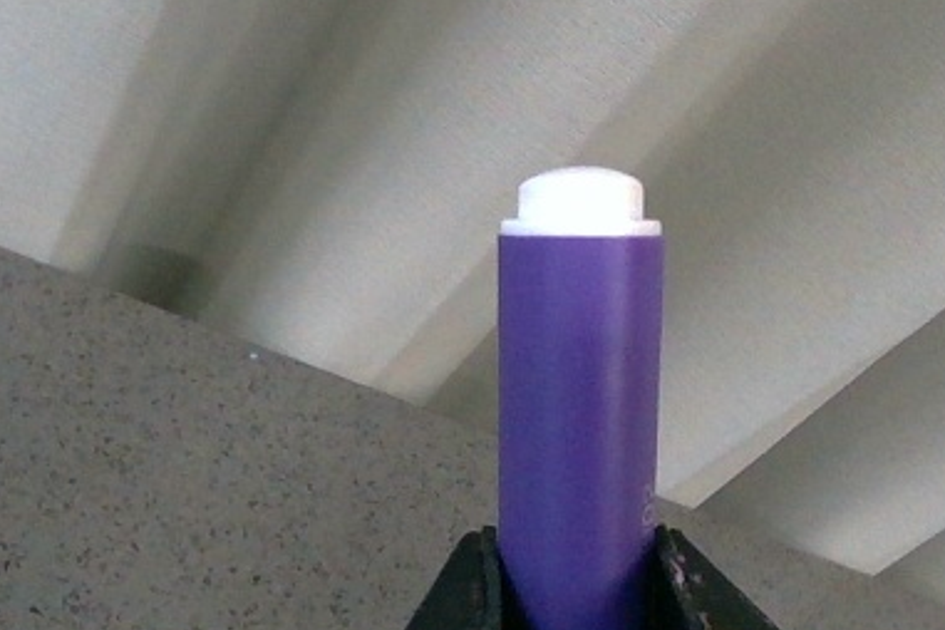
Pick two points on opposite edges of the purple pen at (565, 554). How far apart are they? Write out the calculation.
Physical size ≈ 1.3 cm
Edges: (503, 554), (647, 554)
Apparent size = 647 - 503 = 144 px
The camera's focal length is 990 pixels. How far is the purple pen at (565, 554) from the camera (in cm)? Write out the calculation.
Distance = focal length · physical size / apparent size = 990 · 1.3 / 144 = 8.9 cm
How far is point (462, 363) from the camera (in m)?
0.414
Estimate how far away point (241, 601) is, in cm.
30.1
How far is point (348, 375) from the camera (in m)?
0.399
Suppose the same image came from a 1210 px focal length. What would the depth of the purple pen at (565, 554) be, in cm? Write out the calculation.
Distance = focal length · physical size / apparent size = 1210 · 1.3 / 144 = 10.9 cm
